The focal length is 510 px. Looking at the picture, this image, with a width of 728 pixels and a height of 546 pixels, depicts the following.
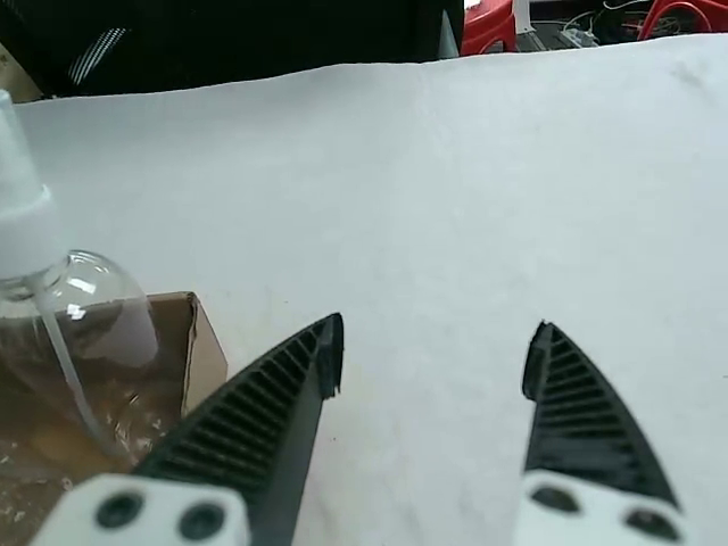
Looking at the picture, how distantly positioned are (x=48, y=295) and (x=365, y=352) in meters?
0.138

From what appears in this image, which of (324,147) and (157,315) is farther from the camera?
(324,147)

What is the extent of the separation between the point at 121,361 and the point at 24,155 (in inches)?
2.84

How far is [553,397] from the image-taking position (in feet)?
0.339

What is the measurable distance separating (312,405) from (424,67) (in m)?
0.370

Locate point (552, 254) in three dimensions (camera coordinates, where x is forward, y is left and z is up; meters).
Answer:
(0.277, -0.096, 0.010)

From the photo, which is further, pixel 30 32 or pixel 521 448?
pixel 30 32

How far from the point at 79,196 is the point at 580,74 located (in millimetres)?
377

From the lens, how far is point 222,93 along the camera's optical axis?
41.4 cm

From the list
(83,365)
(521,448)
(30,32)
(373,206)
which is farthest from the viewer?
(30,32)

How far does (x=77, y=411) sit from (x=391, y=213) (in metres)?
0.192

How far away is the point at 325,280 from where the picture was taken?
27.3 centimetres

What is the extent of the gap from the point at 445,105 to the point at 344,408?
0.253 metres

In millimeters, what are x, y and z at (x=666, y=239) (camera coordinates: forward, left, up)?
(281, -159, 19)

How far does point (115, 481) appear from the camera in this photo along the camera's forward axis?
0.253ft

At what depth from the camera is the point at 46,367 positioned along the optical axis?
0.154 metres

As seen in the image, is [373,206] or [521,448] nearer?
[521,448]

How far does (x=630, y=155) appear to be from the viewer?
333mm

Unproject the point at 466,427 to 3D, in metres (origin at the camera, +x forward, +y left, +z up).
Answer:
(0.217, -0.039, -0.065)

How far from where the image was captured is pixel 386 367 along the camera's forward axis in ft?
0.780

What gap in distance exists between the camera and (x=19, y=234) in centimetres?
12.6

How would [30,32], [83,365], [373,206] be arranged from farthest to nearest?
[30,32] > [373,206] > [83,365]

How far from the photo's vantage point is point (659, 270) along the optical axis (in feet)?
0.873
